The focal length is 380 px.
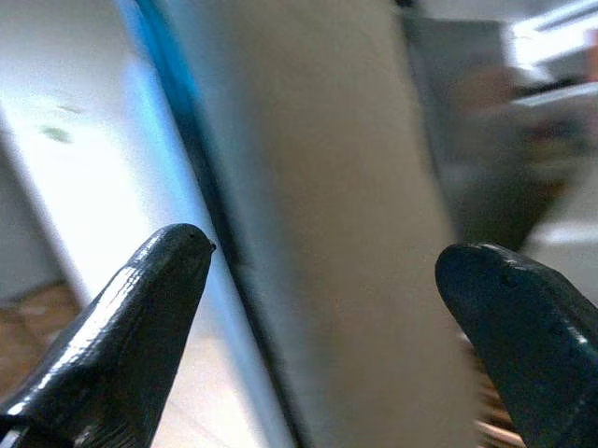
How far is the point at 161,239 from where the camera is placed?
87mm

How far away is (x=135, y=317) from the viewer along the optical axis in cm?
6.3

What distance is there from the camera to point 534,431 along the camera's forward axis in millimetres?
68

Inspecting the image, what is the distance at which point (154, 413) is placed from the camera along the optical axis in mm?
65

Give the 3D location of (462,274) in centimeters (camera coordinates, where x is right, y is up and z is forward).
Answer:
(4.0, -1.4, 9.1)

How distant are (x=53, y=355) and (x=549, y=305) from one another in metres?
0.082

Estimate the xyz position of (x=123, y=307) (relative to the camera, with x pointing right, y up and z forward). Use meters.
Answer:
(-0.029, -0.015, 0.064)

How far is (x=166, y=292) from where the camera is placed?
2.92 inches

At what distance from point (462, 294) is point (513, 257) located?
1.5 cm

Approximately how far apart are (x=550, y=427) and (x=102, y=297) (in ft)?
0.265

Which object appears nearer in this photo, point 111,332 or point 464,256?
point 111,332

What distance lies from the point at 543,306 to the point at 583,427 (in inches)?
0.77

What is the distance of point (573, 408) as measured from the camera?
2.41 inches

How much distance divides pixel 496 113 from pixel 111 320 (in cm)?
95.2

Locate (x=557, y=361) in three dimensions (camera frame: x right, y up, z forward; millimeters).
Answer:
(44, -24, 64)

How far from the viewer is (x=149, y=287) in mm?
69

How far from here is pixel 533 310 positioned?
2.71 inches

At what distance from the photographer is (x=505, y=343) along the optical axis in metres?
0.075

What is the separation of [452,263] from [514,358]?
0.094ft
